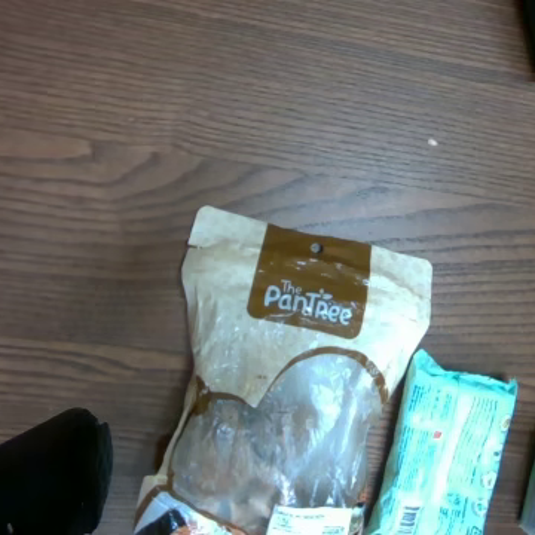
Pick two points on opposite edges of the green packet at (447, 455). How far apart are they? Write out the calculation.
Real span ≈ 7.2 cm
Endpoints: (394, 441), (498, 468)
Apparent span = √((498 - 394)² + (468 - 441)²) = 107 px
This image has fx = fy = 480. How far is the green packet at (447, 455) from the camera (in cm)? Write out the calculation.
Distance from the camera = focal length · real span / apparent span = 480 · 7.2 / 107 = 32.3 cm
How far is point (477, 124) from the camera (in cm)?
33.4
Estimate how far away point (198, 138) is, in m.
0.302
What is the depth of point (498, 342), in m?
0.338
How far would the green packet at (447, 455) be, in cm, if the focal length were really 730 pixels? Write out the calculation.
Distance from the camera = focal length · real span / apparent span = 730 · 7.2 / 107 = 49.1 cm
